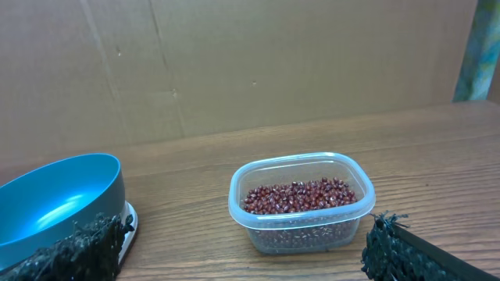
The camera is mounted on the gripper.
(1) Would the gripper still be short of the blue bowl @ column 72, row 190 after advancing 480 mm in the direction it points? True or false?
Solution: False.
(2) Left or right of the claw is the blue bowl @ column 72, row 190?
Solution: left
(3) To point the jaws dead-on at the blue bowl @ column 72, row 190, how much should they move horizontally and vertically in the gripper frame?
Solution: 263 mm to the left, 153 mm down.
